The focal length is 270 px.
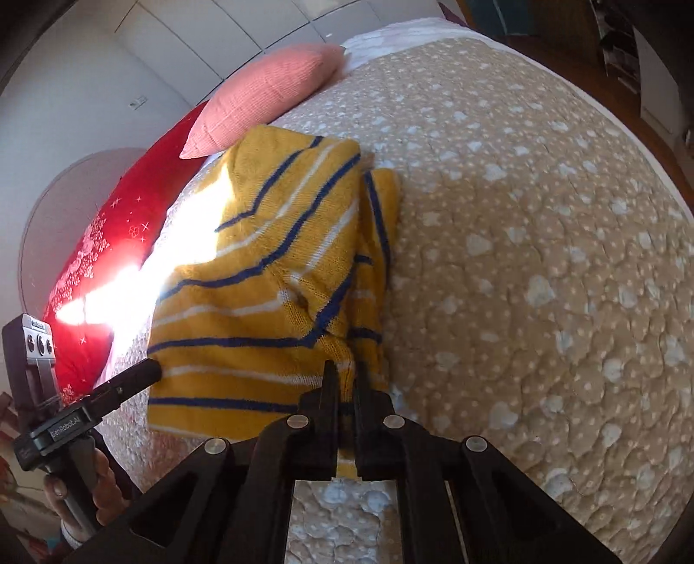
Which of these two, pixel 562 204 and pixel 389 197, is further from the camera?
pixel 389 197

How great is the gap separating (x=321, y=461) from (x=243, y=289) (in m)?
0.124

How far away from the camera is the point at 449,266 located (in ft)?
0.492

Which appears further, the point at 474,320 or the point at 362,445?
the point at 474,320

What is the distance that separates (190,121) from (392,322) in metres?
1.172

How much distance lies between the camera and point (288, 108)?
1.615 feet

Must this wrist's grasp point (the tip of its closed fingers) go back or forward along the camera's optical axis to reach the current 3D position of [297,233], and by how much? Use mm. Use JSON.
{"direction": "forward", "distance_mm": 25}

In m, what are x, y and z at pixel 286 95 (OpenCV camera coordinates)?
(-0.119, -0.439, 0.443)

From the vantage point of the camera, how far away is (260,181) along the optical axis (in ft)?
0.603

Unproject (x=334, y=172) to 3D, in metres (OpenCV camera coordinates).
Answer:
(-0.005, -0.087, 0.167)

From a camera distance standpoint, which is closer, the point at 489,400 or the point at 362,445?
the point at 362,445

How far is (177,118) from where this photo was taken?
5.422 feet

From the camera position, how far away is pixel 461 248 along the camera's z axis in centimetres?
15.0

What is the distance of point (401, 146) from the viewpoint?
0.224m

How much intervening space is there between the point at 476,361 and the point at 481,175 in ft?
0.438

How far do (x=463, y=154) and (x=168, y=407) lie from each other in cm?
31.1

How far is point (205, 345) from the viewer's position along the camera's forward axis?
16.8 centimetres

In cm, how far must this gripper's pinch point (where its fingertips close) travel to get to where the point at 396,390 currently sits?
3.1

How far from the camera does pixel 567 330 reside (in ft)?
0.322

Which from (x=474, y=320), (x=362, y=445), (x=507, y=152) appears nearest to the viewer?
(x=362, y=445)

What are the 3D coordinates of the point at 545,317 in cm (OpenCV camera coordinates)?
(10.3, 0.8, 10.7)

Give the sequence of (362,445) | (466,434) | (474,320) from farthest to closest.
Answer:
(474,320) → (466,434) → (362,445)

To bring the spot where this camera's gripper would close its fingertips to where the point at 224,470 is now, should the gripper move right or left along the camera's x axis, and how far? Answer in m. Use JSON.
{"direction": "left", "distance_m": 0.033}

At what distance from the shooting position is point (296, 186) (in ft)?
0.561

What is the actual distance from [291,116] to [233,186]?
379 mm

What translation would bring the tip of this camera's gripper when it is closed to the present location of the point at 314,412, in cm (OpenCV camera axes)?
(-1.0, 0.1, -4.4)

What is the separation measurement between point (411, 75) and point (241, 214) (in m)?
0.362
